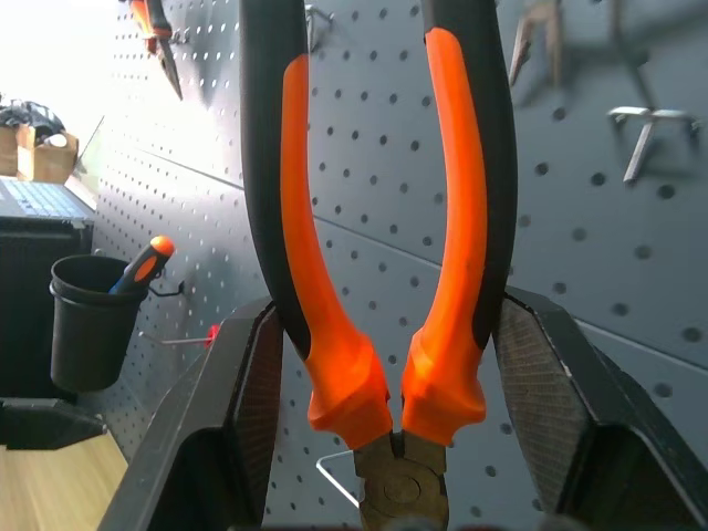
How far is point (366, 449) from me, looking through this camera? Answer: The depth is 0.097 metres.
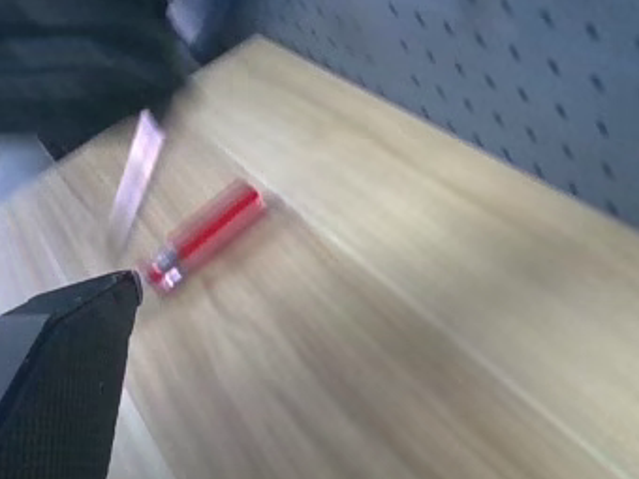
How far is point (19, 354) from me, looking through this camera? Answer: The depth is 0.075 metres.
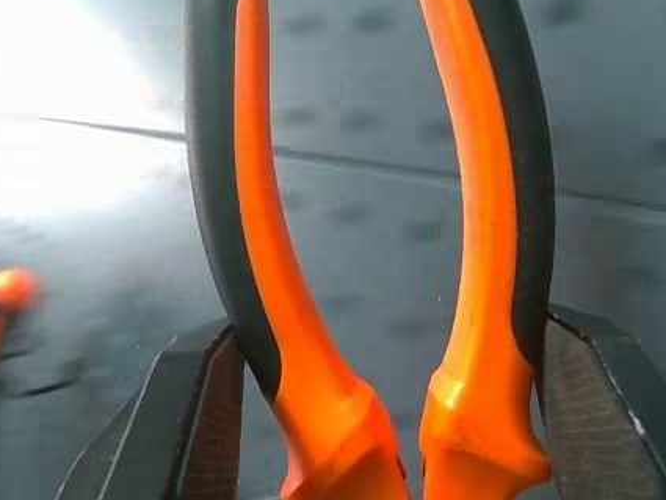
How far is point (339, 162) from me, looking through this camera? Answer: The depth is 0.175 metres.
